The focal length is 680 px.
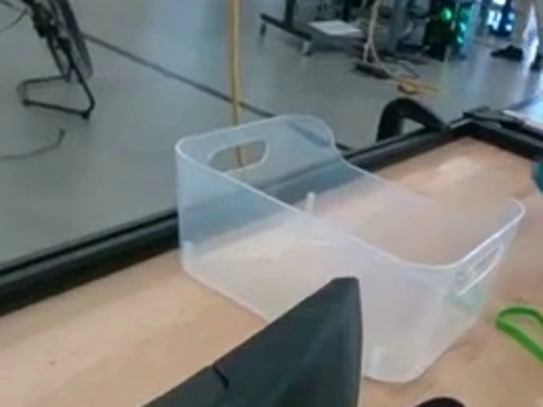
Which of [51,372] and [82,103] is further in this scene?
[82,103]

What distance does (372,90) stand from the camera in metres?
3.948

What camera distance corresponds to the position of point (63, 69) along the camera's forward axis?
3.089m

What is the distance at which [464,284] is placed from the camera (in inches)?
14.30

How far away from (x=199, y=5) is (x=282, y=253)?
517.8cm

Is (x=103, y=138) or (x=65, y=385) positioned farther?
(x=103, y=138)

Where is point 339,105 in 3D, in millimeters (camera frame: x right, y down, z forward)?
(363, -520, 3592)

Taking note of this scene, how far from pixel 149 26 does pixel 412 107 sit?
397.8 cm

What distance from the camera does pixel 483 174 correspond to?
68.6cm

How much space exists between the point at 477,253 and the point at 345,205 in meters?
0.210

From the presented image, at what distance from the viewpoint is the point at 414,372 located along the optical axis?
0.369 meters

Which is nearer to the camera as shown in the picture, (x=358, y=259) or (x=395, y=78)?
(x=358, y=259)

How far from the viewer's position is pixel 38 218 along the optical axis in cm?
220.1

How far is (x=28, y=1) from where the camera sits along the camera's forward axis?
294.5cm

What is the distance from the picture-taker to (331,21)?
15.892 ft

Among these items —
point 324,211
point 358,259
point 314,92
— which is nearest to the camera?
point 358,259

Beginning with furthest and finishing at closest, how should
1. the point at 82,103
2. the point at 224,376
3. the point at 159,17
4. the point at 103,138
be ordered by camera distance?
the point at 159,17 > the point at 82,103 > the point at 103,138 > the point at 224,376

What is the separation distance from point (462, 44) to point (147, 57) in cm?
220.7

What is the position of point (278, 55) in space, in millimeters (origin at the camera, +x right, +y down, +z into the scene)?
(58, -946, 4393)

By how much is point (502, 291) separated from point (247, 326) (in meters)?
0.191

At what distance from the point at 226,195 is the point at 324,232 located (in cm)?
6.9

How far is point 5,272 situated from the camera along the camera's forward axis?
405mm

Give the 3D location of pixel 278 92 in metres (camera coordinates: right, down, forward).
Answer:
(0.049, -0.584, 3.644)
